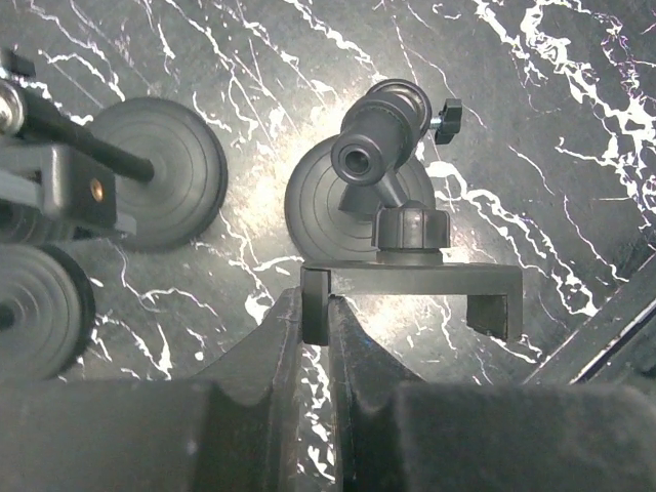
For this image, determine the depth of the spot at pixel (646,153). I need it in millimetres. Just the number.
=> 363
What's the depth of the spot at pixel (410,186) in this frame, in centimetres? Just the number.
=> 34.1
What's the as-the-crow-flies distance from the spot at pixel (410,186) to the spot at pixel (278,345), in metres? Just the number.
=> 0.265
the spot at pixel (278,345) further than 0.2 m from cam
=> no
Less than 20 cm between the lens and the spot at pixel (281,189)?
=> no
